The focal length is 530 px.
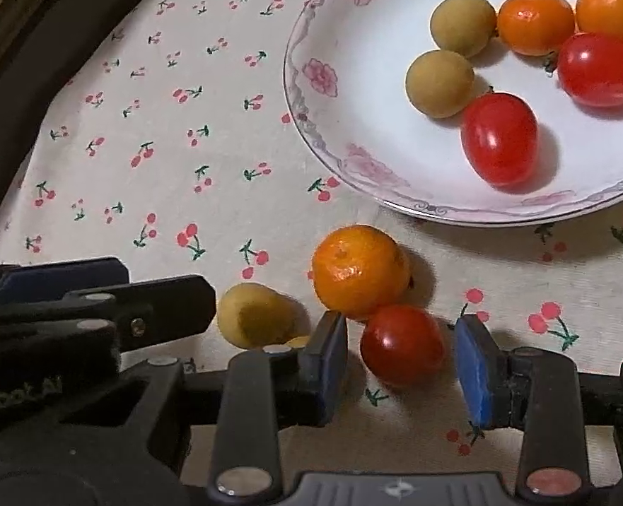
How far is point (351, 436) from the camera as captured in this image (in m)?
0.180

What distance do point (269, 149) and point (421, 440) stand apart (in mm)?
145

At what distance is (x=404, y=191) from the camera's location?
0.585 feet

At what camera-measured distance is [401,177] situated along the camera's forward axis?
192 millimetres

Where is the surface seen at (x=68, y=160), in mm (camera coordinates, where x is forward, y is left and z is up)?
(300, 152, 53)

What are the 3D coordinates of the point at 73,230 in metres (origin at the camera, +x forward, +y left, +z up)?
(0.276, 0.135, 0.010)

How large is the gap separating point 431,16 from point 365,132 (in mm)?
61

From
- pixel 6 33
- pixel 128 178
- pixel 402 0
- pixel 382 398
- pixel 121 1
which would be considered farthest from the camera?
pixel 121 1

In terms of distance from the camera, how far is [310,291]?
0.679ft

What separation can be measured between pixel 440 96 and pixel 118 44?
0.820ft

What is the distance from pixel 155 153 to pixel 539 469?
25.4 centimetres

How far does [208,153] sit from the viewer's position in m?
0.256

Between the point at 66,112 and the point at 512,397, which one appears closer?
the point at 512,397

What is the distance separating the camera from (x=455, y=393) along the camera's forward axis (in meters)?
0.171

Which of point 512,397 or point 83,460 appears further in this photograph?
point 512,397

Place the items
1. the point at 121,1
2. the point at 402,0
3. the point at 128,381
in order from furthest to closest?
the point at 121,1, the point at 402,0, the point at 128,381

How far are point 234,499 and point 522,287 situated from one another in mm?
144

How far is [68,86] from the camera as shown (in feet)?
1.059

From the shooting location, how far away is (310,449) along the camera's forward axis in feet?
0.603

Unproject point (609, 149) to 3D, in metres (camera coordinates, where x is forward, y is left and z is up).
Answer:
(0.169, -0.109, 0.037)

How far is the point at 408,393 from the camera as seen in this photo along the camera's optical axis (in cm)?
17.8

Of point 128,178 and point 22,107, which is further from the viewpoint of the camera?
point 22,107

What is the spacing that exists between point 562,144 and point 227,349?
155mm
